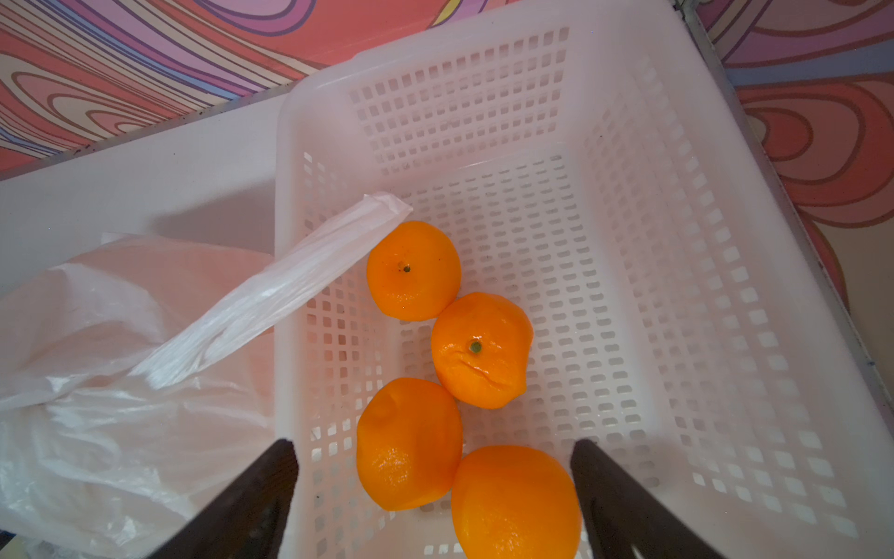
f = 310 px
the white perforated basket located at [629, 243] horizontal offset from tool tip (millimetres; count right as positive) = +149
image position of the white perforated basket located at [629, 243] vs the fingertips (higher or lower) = higher
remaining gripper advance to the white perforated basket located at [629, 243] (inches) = 6.4
